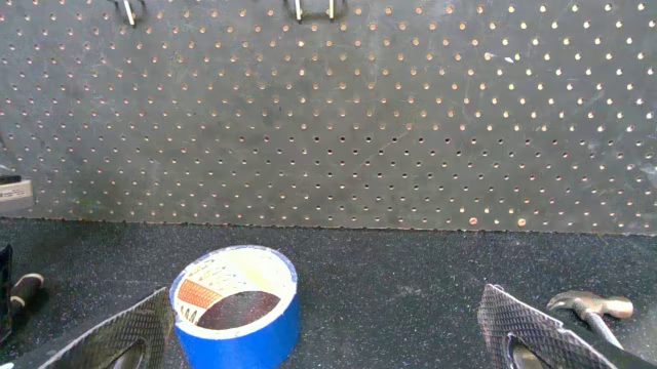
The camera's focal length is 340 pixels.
Gripper needs to face the tape seen at x=237, y=303. What's the shift across and up/down?
(a) right by 8.0 centimetres, then up by 15.3 centimetres
(b) right by 8.0 centimetres, then down by 15.3 centimetres
(c) left by 8.0 centimetres, then up by 15.3 centimetres
(d) left by 8.0 centimetres, then down by 15.3 centimetres
Answer: (d)
Quick check: fingertips to the tape seen at x=237, y=303, along the approach axis, how far?
(a) 13.4 centimetres
(b) 23.4 centimetres
Answer: (a)
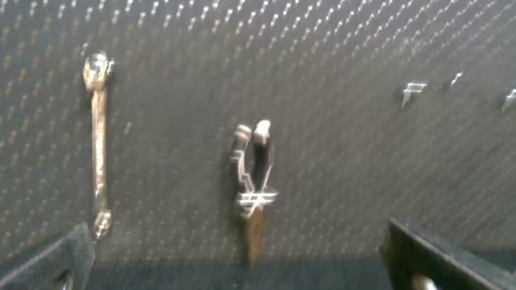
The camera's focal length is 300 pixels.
Quick check: fingertips to the wrench seen at x=99, y=150, along the approach axis, how far?
(a) 20.1 centimetres
(b) 36.3 centimetres
(c) 65.3 centimetres
Answer: (a)
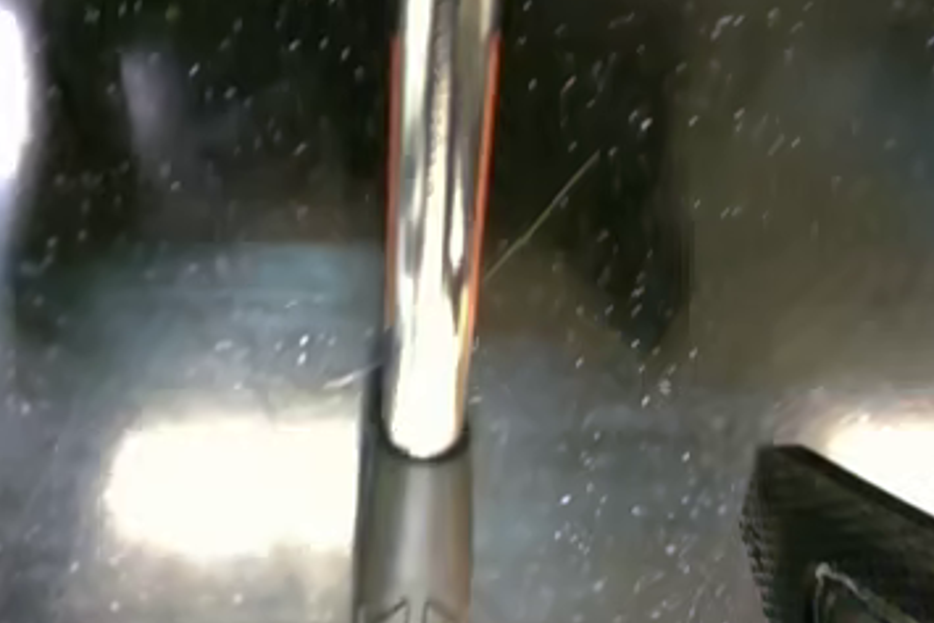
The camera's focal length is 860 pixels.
Quick check: fingertips to the shiny metal shaft, along the approach axis, how far? (Unit: cm)
Answer: 0.7 centimetres
